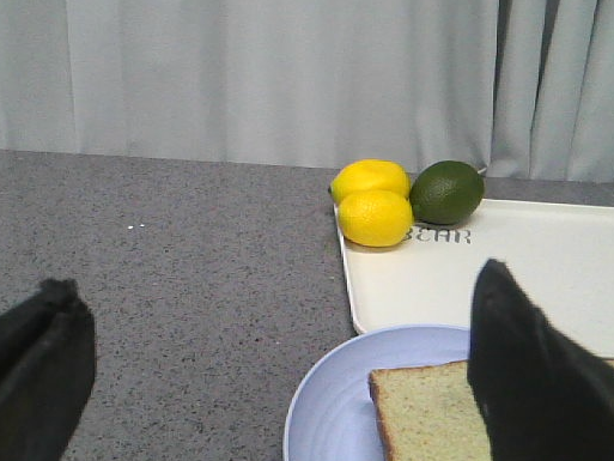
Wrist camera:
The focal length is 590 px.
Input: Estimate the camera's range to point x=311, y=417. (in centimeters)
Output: It's roughly 36.5 centimeters from the lens.
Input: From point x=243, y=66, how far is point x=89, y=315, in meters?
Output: Approximately 0.630 meters.
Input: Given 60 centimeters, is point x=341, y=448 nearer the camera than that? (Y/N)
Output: Y
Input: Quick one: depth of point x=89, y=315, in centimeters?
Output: I'd estimate 9.5 centimeters.
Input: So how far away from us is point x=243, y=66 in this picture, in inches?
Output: I'd estimate 27.1 inches.
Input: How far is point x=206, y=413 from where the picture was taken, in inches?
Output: Close to 15.1 inches.
